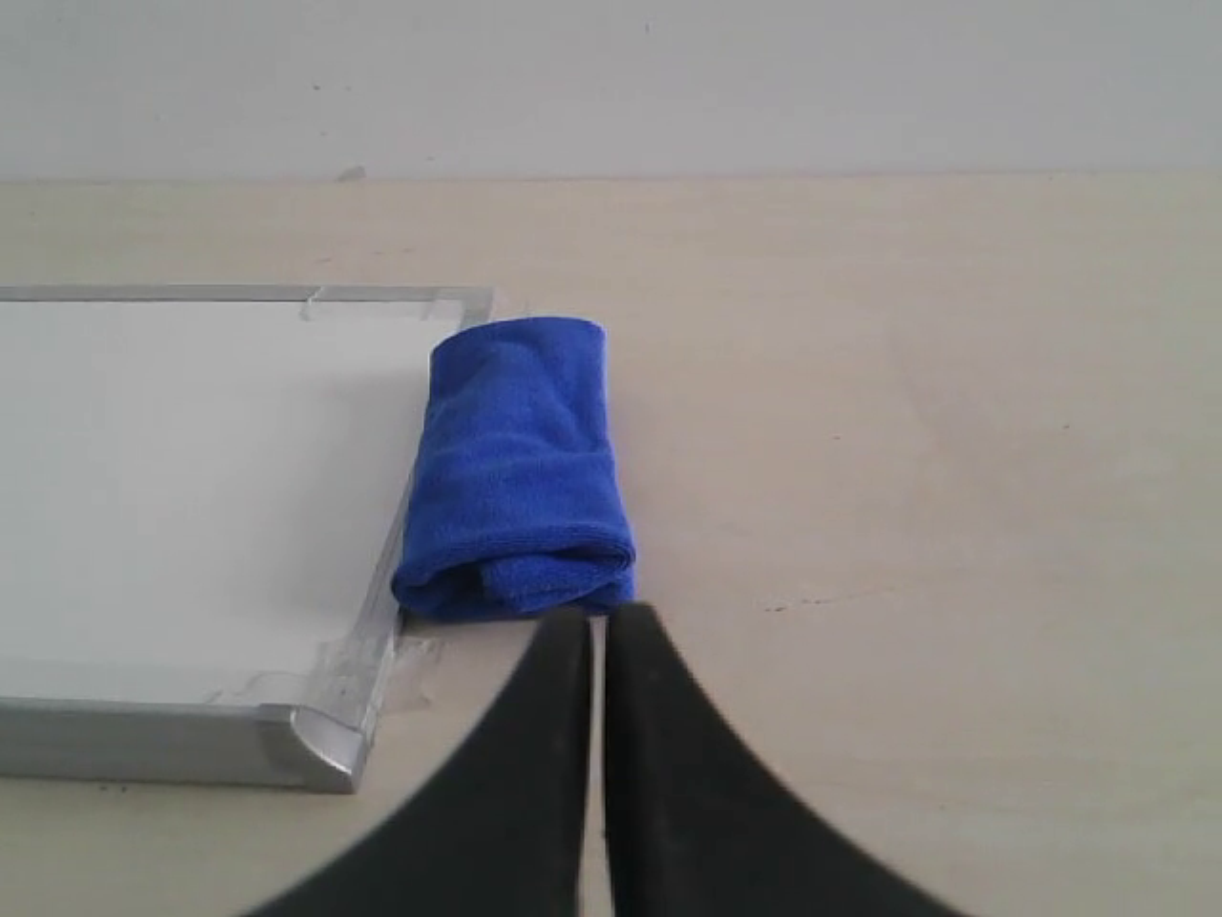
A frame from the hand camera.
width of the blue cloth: 78 millimetres.
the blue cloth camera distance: 328 millimetres.
